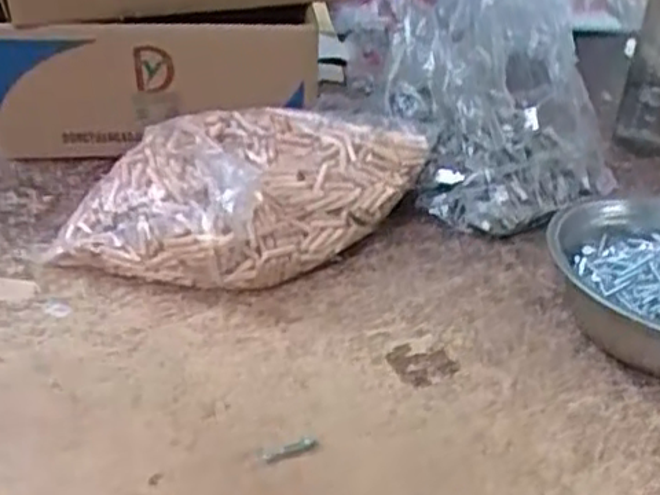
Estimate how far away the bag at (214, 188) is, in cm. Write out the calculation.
Opposite edges: (44, 260), (429, 145)
True size ≈ 32.6 cm
Size in pixels = √((429 - 44)² + (260 - 145)²) = 402 px
Focal length ≈ 800 px
Depth = focal length · true size / size in pixels = 800 · 32.6 / 402 = 64.9 cm
